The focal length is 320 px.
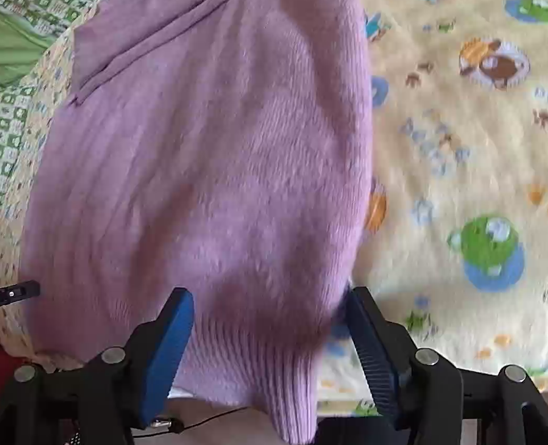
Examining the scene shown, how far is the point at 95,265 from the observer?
22.2 centimetres

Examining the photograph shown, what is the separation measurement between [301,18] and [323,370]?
0.651ft

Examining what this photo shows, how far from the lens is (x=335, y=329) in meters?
0.124

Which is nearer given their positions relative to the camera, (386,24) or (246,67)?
(386,24)

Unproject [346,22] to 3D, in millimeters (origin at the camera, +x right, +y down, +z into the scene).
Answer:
(40, -108, 147)

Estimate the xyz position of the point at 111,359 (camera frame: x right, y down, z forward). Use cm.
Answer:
(-4.4, 3.7, 7.4)

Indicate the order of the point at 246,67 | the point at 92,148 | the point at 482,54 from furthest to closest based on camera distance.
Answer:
the point at 92,148 → the point at 246,67 → the point at 482,54

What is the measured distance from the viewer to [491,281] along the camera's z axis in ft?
0.299

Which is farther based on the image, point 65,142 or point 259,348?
point 65,142

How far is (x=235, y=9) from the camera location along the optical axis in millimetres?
234

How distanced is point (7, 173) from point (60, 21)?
39.8 cm

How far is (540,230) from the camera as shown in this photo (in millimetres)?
81

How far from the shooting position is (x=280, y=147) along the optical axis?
0.143 m

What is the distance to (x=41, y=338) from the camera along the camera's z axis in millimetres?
284

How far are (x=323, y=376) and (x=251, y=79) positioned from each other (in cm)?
16.3

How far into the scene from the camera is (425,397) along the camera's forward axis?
6.2 cm

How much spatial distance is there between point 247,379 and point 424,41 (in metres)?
0.183
